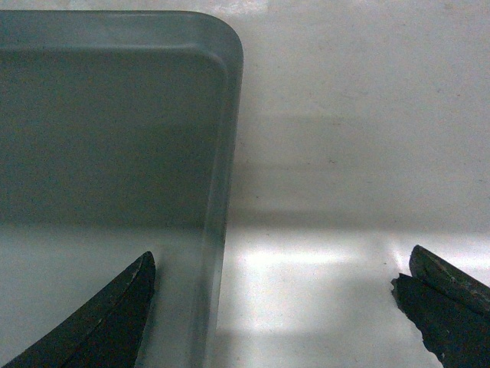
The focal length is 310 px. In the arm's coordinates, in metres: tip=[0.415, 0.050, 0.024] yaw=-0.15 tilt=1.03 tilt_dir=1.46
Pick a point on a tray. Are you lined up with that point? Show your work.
Tray: at (119, 101)
Where the gripper would land, going straight down: (276, 262)
Gap right in the image ≈ -0.072 m
Gap up in the image ≈ 0.075 m
Image right, in the arm's axes = (cos(yaw), sin(yaw)) = (cos(-0.15), sin(-0.15)) = (0.989, -0.149)
Image up, in the arm's axes = (-sin(yaw), cos(yaw)) = (0.149, 0.989)
Move = gap right × image right + gap up × image up = -0.072 × (0.989, -0.149) + 0.075 × (0.149, 0.989) = (-0.060, 0.085) m
Goal = tip + move = (0.415, 0.050) + (-0.060, 0.085) = (0.355, 0.135) m
Distance to move = √((-0.060)² + 0.085²) = 0.104 m
Lined up (within 0.02 m)? 0.104 ≥ 0.02, so no
